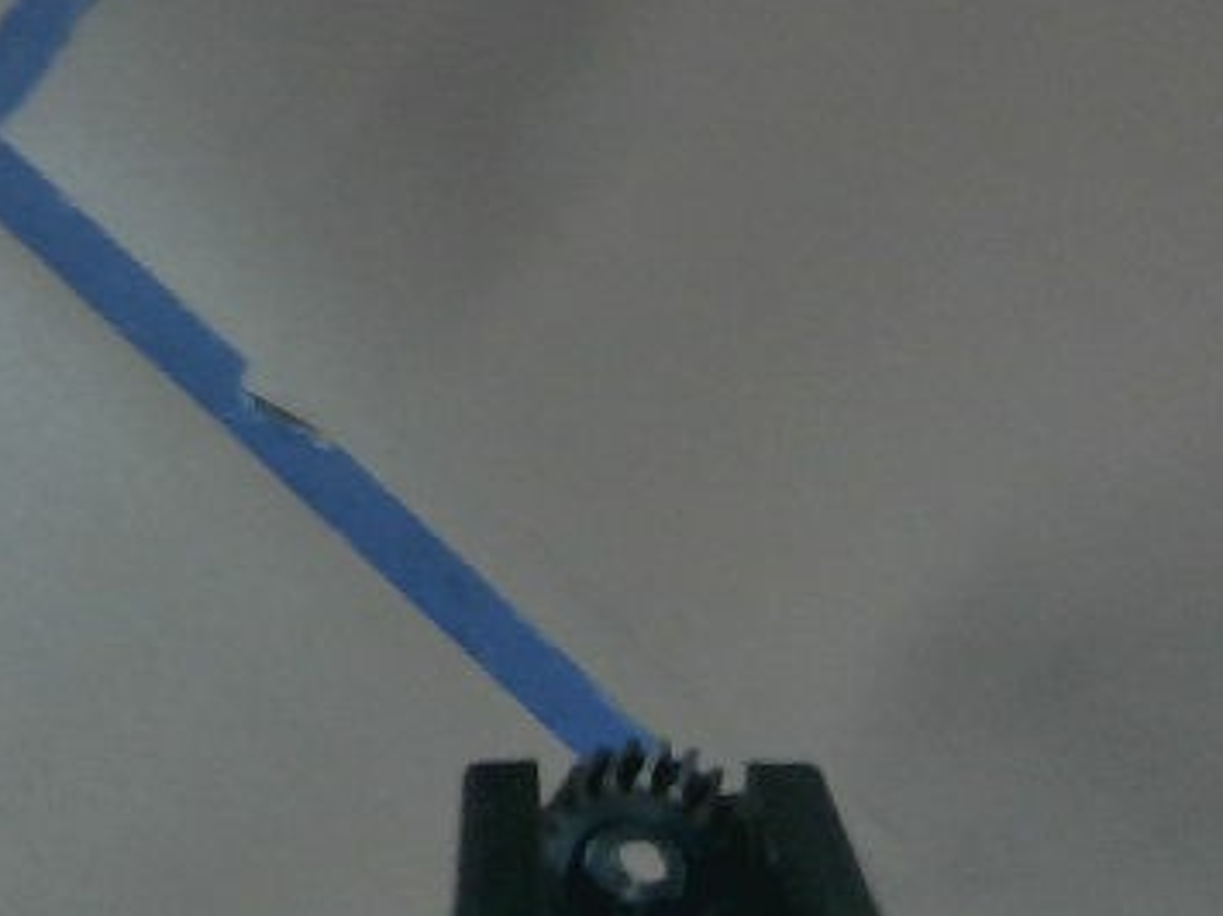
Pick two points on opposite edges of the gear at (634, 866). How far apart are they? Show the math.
Actual size ≈ 1.7 cm
Opposite edges: (546, 866), (745, 866)
Size in the image = 745 - 546 = 199 px
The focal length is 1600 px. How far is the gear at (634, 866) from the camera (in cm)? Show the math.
Depth = focal length × actual size / size in the image = 1600 × 1.7 / 199 = 13.7 cm
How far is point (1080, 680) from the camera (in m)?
0.213
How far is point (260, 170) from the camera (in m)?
0.226
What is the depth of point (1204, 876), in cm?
21.3
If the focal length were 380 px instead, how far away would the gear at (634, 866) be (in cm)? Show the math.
Depth = focal length × actual size / size in the image = 380 × 1.7 / 199 = 3.2 cm
